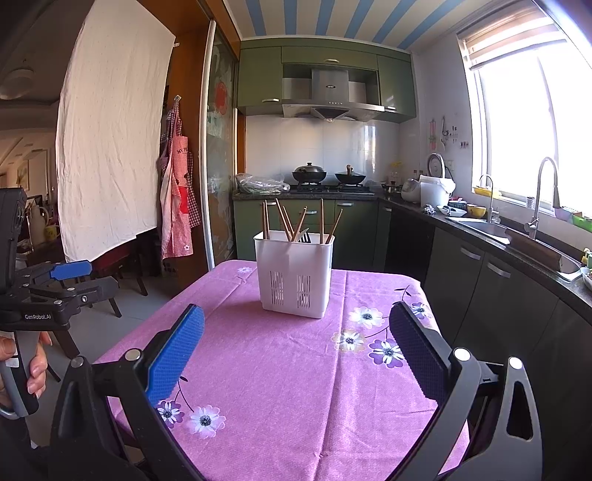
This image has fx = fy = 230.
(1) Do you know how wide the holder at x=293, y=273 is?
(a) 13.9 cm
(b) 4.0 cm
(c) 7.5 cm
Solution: a
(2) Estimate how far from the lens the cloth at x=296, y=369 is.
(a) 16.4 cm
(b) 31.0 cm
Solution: b
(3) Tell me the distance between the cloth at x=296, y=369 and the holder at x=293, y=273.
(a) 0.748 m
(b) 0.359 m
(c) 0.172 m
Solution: c
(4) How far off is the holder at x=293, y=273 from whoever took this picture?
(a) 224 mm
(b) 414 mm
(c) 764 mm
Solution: b
